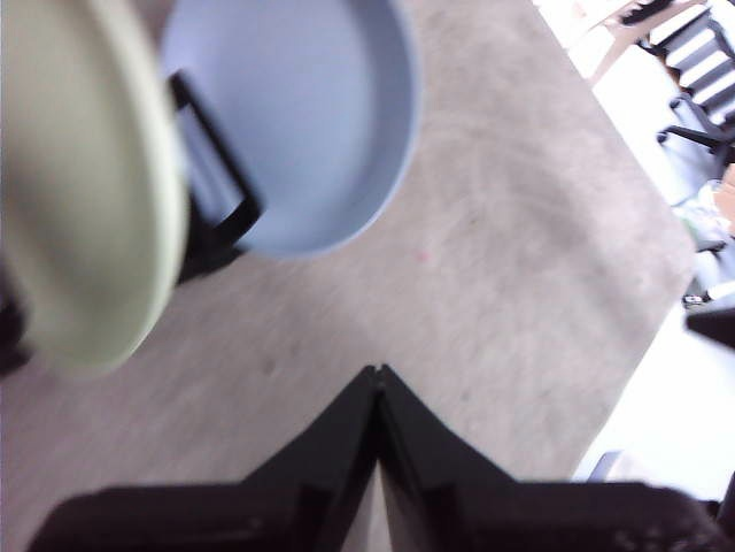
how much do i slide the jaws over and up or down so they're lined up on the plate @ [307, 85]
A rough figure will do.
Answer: Roughly 2 inches left and 3 inches up.
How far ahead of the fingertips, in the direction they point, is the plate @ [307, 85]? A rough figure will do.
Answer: 11 inches ahead.
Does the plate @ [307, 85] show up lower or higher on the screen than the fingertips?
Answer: In the image, the plate @ [307, 85] appears higher than the fingertips.
